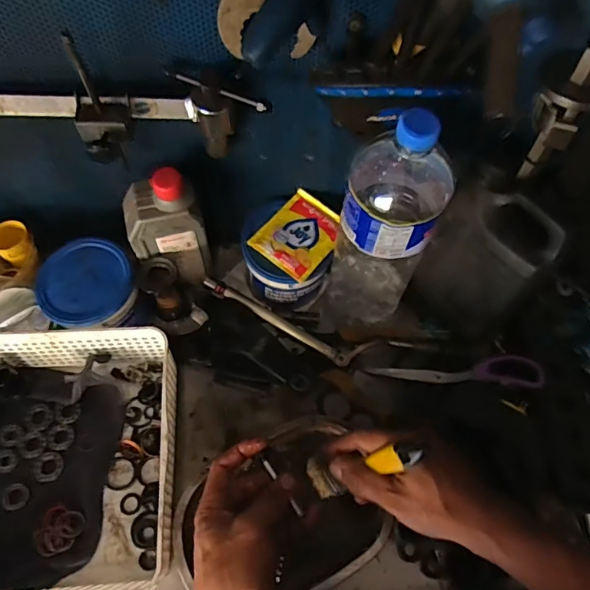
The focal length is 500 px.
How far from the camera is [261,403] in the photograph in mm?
574

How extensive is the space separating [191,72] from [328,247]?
22.8 centimetres

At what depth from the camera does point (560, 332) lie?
56.1cm

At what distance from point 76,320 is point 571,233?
527mm

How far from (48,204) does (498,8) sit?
0.534m

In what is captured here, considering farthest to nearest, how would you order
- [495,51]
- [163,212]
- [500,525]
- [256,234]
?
[256,234]
[163,212]
[500,525]
[495,51]

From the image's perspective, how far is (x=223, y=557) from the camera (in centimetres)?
38.4

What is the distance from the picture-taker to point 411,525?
1.355 ft

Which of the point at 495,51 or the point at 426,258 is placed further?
the point at 426,258

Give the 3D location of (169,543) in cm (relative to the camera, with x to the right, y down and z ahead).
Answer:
(-12.3, 24.3, 48.4)

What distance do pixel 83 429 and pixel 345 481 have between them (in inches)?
11.77

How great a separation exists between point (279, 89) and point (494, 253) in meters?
0.262

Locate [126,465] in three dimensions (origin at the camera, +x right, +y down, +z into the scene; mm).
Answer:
(-181, 184, 533)

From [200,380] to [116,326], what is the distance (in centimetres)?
11.8

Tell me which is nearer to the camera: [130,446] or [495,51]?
[495,51]

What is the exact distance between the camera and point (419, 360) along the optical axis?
600mm

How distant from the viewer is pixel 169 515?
0.493 metres

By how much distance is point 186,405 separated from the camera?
58.1 cm

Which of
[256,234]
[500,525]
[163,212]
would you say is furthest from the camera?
[256,234]

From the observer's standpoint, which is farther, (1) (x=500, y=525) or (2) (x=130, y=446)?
(2) (x=130, y=446)

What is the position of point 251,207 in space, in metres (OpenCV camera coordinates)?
(-0.052, -0.106, 0.594)

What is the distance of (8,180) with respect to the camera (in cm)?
54.3

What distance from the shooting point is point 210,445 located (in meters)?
0.550
